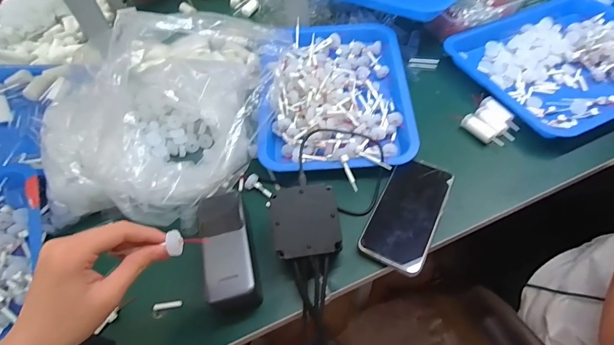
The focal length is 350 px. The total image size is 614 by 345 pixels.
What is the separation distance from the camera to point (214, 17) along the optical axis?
1.479 feet

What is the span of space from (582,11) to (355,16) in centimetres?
41.9

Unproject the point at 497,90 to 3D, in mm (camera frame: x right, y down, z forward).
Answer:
(292, -126, 528)

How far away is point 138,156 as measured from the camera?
0.437m

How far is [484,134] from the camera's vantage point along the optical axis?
0.497 meters

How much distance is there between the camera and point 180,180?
0.411 metres

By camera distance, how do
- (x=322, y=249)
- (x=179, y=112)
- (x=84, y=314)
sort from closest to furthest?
(x=84, y=314) < (x=322, y=249) < (x=179, y=112)

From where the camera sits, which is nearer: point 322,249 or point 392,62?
point 322,249

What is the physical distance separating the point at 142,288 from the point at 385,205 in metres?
0.309

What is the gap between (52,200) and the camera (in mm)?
461

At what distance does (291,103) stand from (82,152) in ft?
0.947

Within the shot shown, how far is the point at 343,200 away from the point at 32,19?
31.22 inches

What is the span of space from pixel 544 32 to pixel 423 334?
0.779 meters

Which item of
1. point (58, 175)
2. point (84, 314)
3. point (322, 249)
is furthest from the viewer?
point (58, 175)

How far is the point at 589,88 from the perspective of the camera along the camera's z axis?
54.0 cm

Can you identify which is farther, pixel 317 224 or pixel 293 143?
pixel 293 143

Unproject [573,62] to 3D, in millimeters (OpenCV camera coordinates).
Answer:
(446, -184, 578)

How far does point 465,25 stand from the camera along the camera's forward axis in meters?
0.617

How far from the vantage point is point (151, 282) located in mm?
406

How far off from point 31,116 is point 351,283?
548mm

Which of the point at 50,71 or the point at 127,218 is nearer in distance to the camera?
the point at 127,218

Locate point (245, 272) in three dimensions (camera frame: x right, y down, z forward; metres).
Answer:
(-0.065, 0.105, 0.362)

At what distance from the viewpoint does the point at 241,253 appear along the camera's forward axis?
375 millimetres
